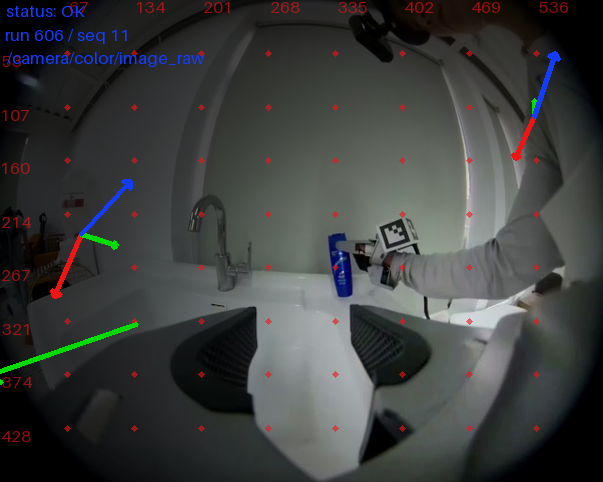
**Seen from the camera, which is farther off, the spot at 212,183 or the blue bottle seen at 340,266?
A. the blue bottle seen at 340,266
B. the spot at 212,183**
B

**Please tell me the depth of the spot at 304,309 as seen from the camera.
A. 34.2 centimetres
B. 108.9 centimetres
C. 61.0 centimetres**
A

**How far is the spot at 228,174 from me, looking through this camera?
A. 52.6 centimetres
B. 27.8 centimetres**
A

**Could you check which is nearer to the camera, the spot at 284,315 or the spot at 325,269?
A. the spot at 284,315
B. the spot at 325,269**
A

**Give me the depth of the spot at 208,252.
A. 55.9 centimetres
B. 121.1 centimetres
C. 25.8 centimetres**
A

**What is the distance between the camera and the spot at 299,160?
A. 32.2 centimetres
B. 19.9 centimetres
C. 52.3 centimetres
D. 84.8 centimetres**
C

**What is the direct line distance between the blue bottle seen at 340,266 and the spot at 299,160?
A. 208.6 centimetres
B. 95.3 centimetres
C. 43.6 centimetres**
C

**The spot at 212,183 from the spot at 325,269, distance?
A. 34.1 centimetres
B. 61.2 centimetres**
B

